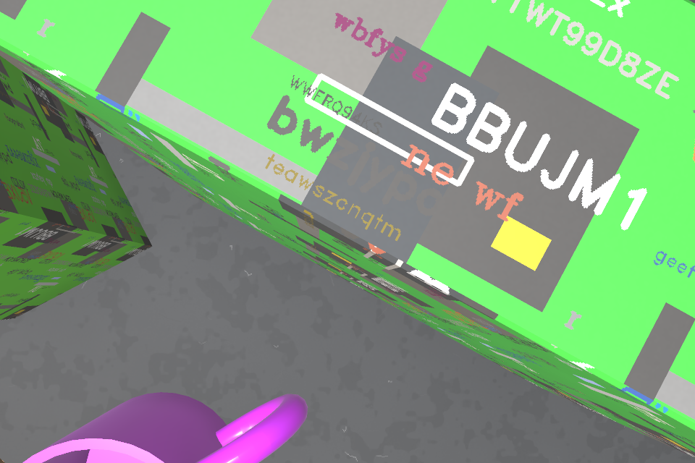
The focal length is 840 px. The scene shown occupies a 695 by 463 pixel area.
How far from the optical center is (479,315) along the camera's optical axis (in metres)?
0.123

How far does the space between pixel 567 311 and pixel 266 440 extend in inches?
6.37

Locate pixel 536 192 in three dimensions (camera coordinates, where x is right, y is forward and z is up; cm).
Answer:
(2.6, 11.5, 0.5)

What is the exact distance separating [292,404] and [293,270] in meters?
0.083

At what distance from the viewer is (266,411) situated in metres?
0.310

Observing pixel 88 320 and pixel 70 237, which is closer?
pixel 70 237

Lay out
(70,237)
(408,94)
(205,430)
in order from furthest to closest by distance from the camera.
(205,430)
(70,237)
(408,94)

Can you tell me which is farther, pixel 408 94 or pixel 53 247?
pixel 53 247

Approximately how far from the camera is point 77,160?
287mm

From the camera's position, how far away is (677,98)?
4.59 inches

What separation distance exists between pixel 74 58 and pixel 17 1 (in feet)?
0.036

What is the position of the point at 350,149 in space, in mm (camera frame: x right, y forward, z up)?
(0, 115, 11)

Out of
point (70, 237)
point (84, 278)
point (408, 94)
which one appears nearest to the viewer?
point (408, 94)

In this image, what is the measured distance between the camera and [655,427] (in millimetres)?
161

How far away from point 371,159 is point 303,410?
0.588ft

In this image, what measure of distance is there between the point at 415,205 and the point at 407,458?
250 mm

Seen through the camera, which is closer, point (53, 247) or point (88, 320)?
point (53, 247)

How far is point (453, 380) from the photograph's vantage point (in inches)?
13.67

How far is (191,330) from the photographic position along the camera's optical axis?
0.345 m

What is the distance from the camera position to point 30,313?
343 mm

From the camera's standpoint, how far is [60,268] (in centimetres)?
28.6

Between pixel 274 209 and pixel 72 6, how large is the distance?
0.046 metres

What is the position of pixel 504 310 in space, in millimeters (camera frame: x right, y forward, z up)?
(21, 114, -11)
